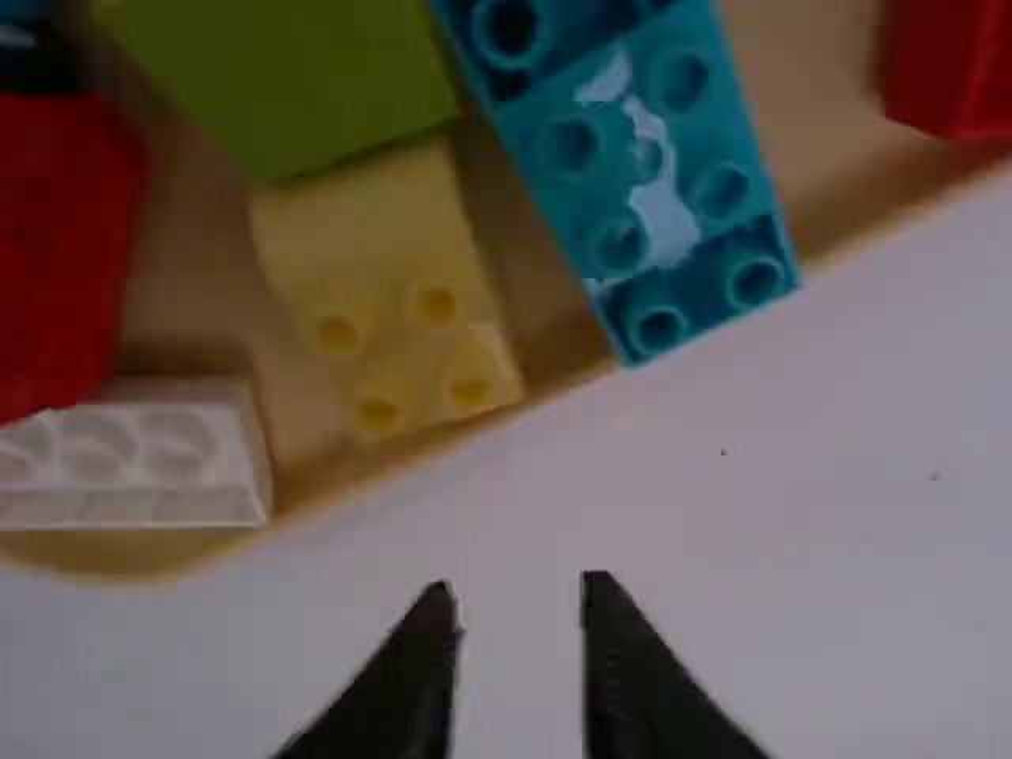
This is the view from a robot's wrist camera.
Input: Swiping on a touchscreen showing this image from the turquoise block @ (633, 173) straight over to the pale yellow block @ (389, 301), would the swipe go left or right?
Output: Left.
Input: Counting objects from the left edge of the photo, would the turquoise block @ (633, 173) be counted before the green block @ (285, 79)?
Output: No.
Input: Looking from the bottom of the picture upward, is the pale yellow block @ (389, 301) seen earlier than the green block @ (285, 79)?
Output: Yes.
